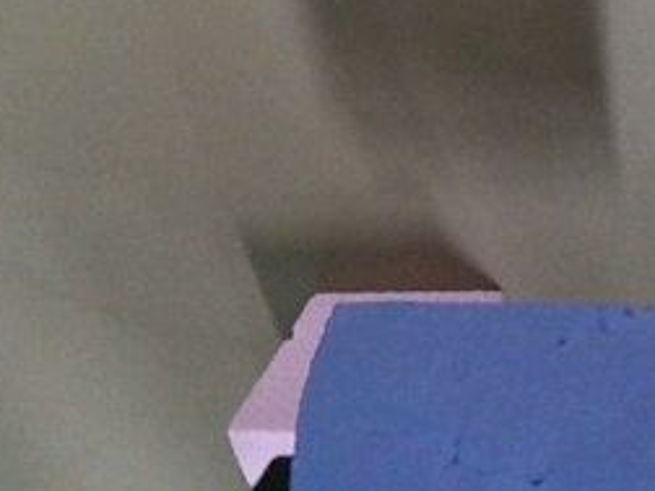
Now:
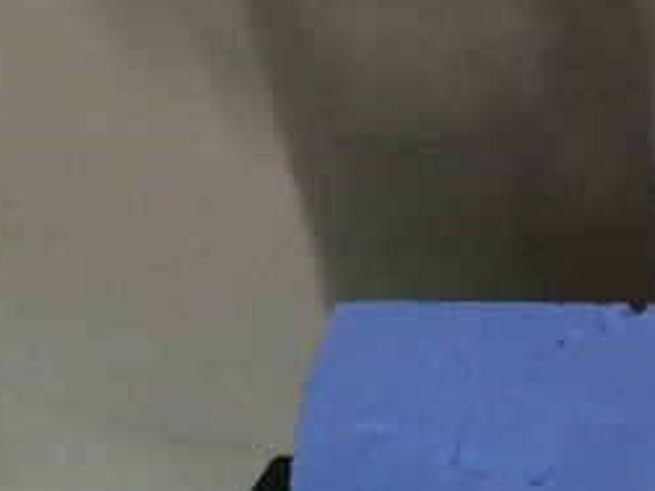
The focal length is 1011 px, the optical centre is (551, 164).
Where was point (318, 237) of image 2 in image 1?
[176, 102]
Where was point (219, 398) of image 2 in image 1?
[123, 243]
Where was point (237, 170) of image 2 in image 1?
[112, 56]
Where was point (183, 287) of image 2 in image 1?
[85, 154]
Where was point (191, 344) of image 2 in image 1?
[97, 201]
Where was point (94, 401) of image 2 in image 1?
[31, 259]
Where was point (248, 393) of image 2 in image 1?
[144, 236]
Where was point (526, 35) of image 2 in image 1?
out of view
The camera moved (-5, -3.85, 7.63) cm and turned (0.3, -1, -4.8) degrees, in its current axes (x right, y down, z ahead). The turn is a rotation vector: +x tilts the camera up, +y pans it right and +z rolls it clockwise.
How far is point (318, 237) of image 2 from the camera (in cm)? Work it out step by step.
Match in image 1: (176, 102)
Lens distortion: small
Corrected for the turn = (176, 102) rotated by (-0.3, 1, 4.8) degrees = (202, 77)
Shift in y = 77 − 237 = -160 px
Pixels from centre = 77 − 164 = -87 px
Depth = (focal length × move down − pixels from centre × move ahead) ÷ shift = (1011 × (-3.85) − (-87) × 7.63) ÷ (-160) = (-3892.35 − (-663.81)) ÷ (-160) = -3228.54 ÷ (-160) = 20.2 cm
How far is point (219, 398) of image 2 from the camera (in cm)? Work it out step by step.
Match in image 1: (123, 243)
Lens distortion: small
Corrected for the turn = (123, 243) rotated by (-0.3, 1, 4.8) degrees = (138, 213)
Shift in y = 213 − 398 = -185 px
Pixels from centre = 213 − 164 = 49 px
Depth = (focal length × move down − pixels from centre × move ahead) ÷ shift = (1011 × (-3.85) − 49 × 7.63) ÷ (-185) = (-3892.35 − 373.87) ÷ (-185) = -4266.22 ÷ (-185) = 23.1 cm
